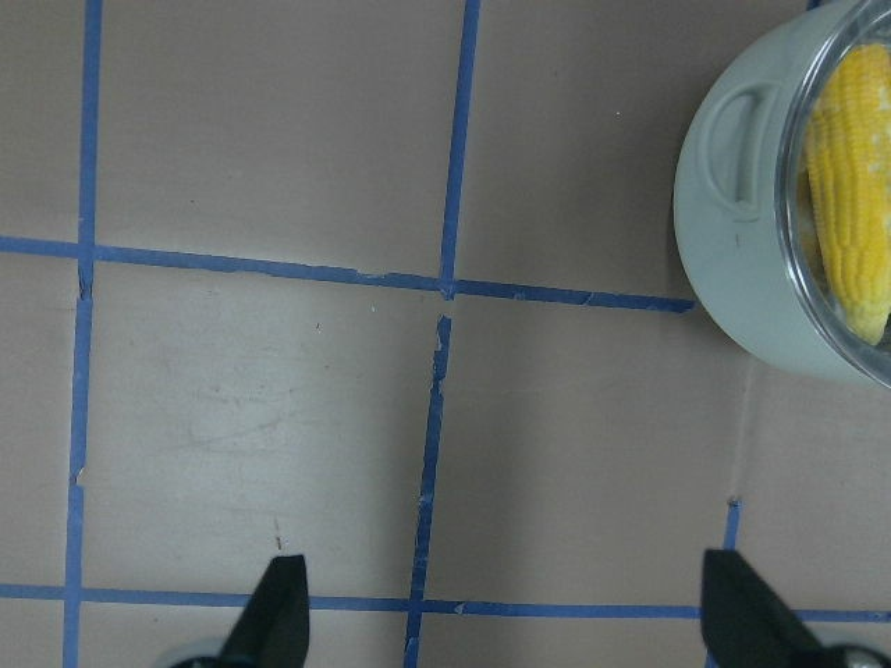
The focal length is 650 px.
Q: How deep is the corn relative to the fingertips, in the gripper's pointing direction (metres)?
A: approx. 0.237 meters
Q: the lid relative to the jaws, all three axes please
Give it in metres.
A: right by 0.200 meters, up by 0.196 meters, forward by 0.195 meters
Q: The corn, relative to the gripper: left side or right side?
A: right
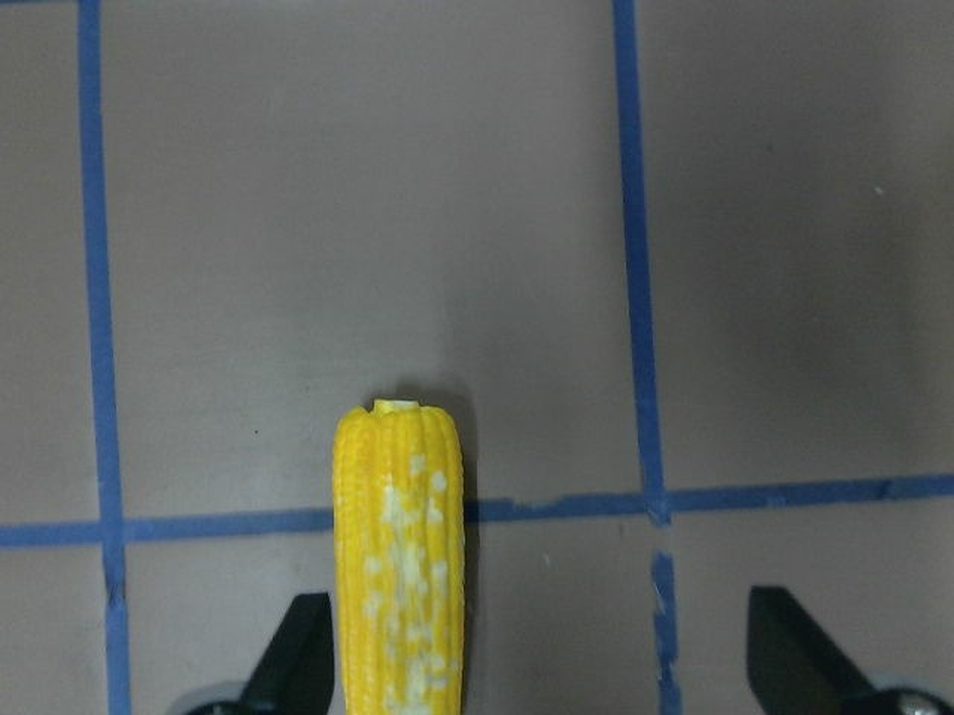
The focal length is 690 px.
Q: How deep is the corn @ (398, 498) relative to the fingertips, in the gripper's pointing direction (metres)?
A: approx. 0.094 meters
Q: The corn, relative to the gripper: left side or right side?
A: left
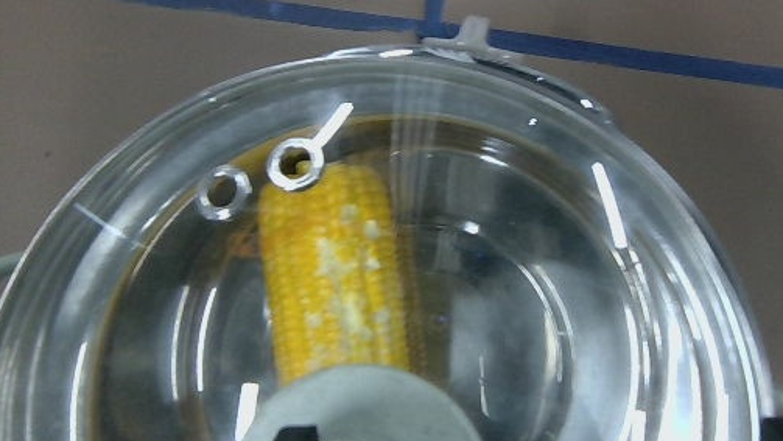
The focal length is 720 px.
Q: How deep is the lid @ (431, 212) relative to the fingertips, in the gripper's pointing direction (metres)?
A: approx. 0.155 meters
Q: The corn, relative to the gripper: left side or right side?
A: left
